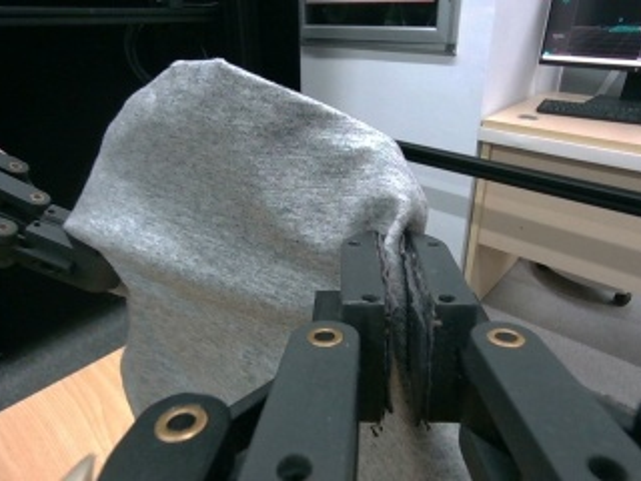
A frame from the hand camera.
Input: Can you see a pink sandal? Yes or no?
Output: No.
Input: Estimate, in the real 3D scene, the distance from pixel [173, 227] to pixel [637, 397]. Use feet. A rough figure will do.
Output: I get 5 ft.
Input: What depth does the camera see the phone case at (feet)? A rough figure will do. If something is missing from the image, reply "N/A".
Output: N/A
